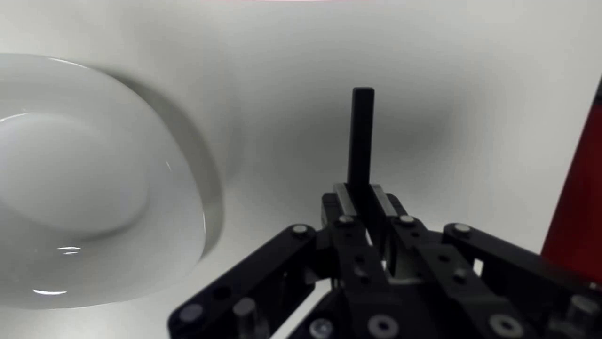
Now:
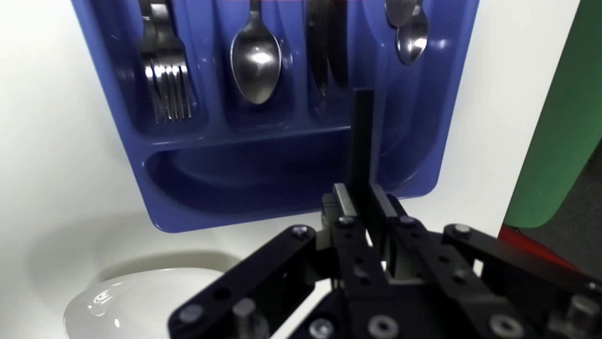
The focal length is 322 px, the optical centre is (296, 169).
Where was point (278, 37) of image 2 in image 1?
out of view
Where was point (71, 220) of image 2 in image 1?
out of view
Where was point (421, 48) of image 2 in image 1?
out of view
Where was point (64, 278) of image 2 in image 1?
out of view
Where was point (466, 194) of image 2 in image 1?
out of view
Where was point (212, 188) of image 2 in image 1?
out of view
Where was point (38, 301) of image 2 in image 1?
out of view
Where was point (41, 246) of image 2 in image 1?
out of view
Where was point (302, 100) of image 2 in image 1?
out of view
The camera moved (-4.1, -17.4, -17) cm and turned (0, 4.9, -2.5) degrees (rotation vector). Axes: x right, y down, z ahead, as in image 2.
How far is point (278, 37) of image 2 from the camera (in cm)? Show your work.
Match in image 1: out of view, so can't triangulate
Estimated depth ~ 25.9 cm
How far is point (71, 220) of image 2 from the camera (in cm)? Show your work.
Match in image 1: out of view, so can't triangulate
Estimated depth ~ 32.8 cm
